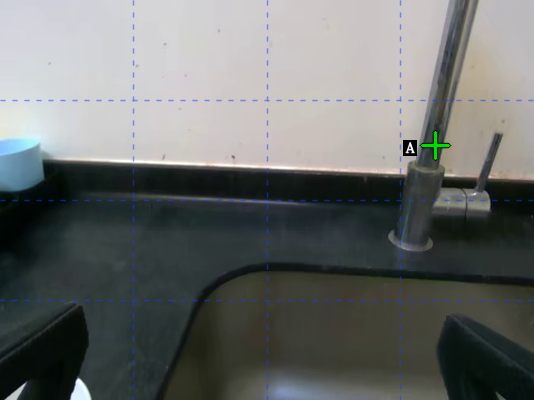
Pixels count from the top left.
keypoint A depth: 37.1 centimeters
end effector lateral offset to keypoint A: right 16.7 centimeters
